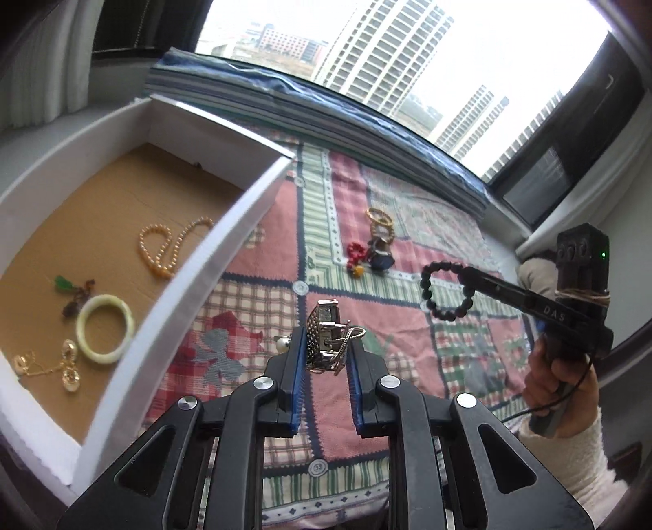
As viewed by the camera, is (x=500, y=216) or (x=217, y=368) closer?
(x=217, y=368)

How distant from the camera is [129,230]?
0.27 meters

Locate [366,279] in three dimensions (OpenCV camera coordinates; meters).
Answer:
(0.072, 0.015, 0.420)

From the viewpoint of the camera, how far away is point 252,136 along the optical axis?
13.26 inches

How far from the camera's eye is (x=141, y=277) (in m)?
0.25

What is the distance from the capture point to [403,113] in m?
0.71

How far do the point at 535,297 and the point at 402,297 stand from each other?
0.951ft

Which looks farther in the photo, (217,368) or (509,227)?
(509,227)

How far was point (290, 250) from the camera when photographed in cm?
37.9

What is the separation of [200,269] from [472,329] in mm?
539

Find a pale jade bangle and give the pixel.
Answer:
[105, 328]

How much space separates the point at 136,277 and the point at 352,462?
0.34 metres

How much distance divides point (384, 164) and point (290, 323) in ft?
1.85

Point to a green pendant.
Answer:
[63,281]

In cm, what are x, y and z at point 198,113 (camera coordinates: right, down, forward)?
(-20.3, -25.4, 31.3)

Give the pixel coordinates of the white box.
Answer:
(228, 245)

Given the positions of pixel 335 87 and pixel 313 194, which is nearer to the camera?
pixel 313 194

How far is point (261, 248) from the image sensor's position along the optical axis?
0.36m

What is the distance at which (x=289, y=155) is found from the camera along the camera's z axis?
0.35 metres

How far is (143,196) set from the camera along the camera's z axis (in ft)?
0.99

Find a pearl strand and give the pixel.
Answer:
(168, 273)
